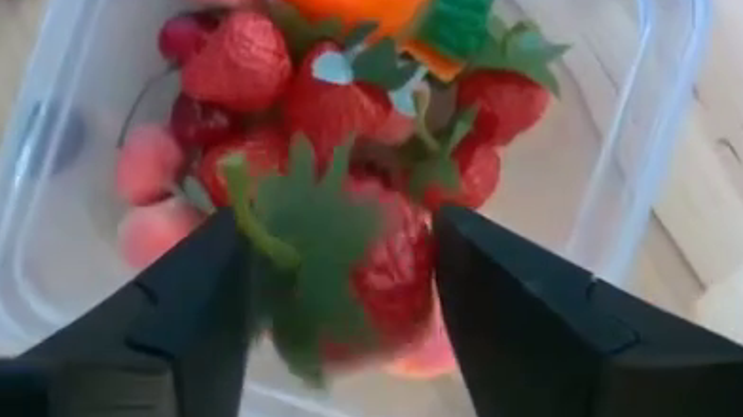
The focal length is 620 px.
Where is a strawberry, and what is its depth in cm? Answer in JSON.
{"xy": [237, 74], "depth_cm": 18.1}
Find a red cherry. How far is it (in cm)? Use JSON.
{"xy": [203, 124], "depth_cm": 19.4}
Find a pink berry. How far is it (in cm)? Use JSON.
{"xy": [148, 154], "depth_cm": 20.2}
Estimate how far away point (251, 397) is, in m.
0.23
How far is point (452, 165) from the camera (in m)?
0.20
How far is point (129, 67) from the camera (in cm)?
22.8
